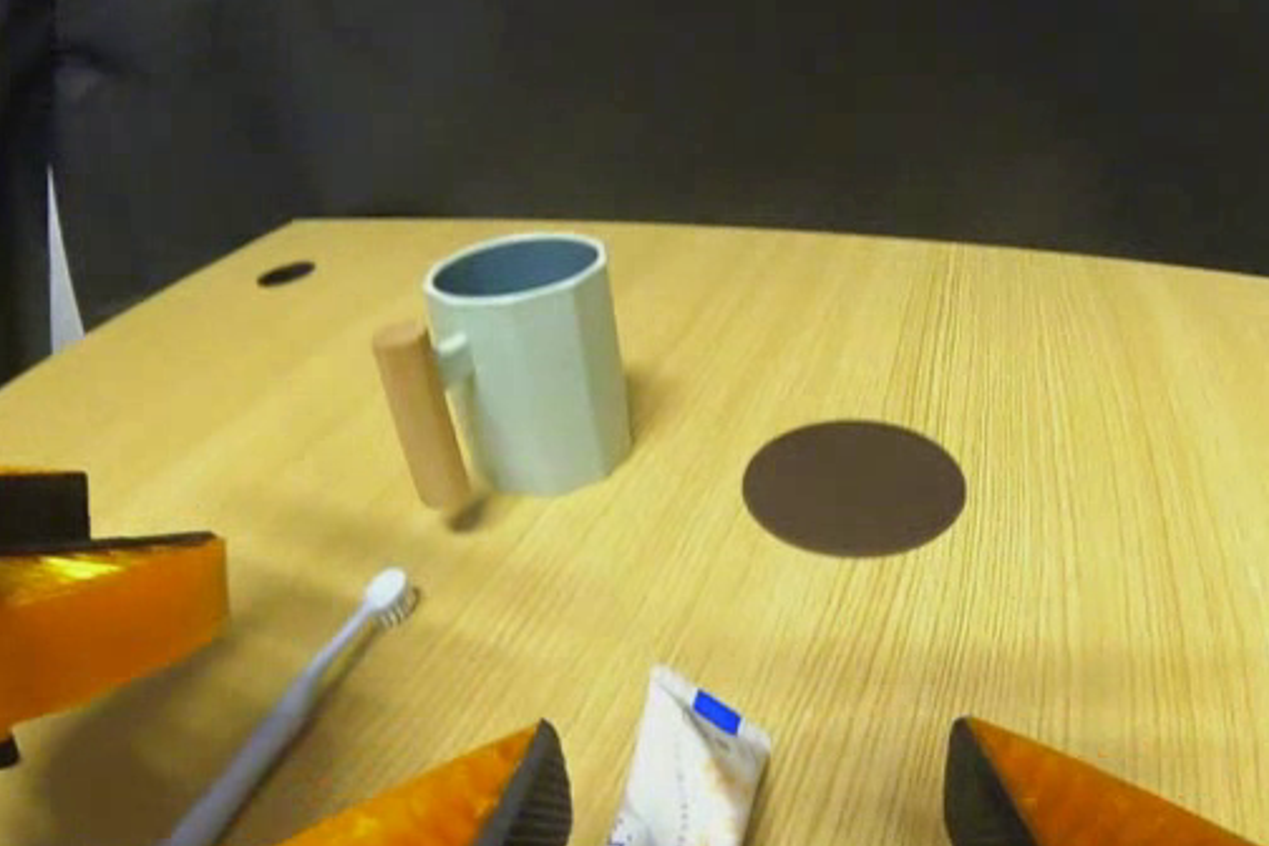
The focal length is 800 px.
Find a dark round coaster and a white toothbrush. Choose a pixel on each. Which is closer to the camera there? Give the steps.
Dark round coaster: at (852, 487), depth ≈ 32.6 cm
White toothbrush: at (283, 716), depth ≈ 21.9 cm
Compare the depths: 21.9 < 32.6
Closer: white toothbrush
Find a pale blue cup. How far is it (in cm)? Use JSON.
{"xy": [530, 361], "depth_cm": 30.2}
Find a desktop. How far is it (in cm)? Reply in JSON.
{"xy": [1265, 653], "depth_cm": 22.1}
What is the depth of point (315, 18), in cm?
57.9
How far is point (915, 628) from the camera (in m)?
0.26
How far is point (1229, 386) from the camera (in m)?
0.37
